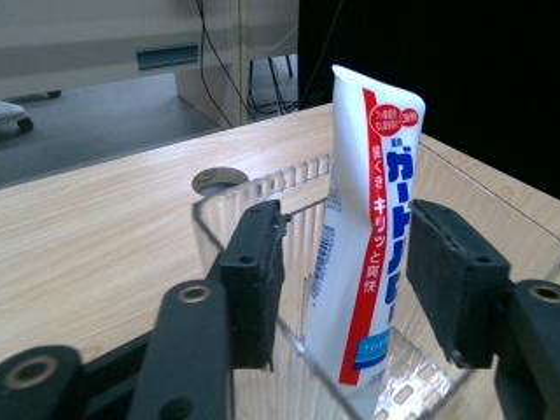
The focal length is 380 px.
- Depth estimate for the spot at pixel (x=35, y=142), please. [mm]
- Approx. 1502 mm
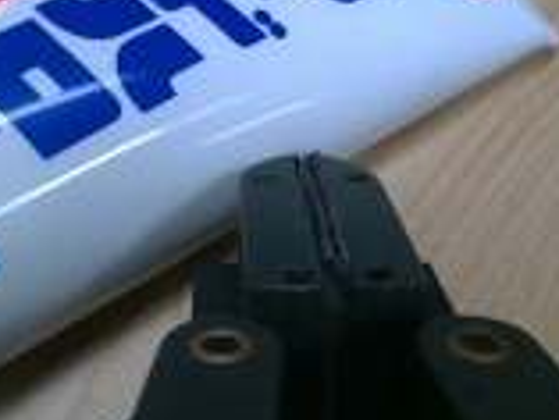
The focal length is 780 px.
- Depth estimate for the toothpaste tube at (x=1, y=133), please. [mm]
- Approx. 95 mm
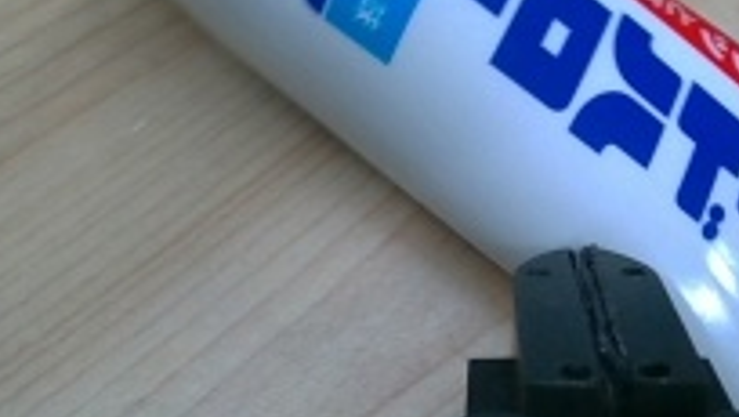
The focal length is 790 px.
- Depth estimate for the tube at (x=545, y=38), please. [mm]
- Approx. 107 mm
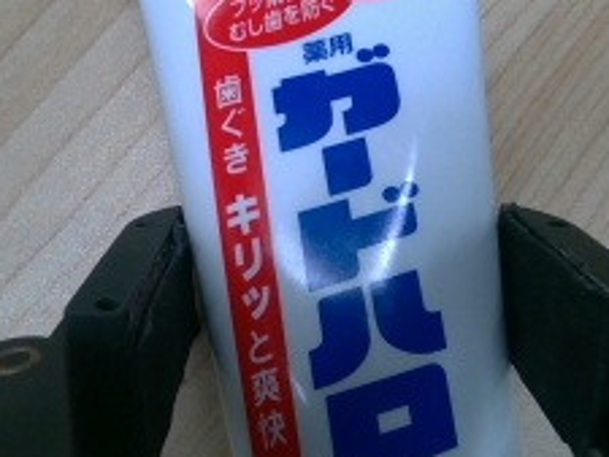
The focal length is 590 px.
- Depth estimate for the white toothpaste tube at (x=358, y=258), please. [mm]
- Approx. 78 mm
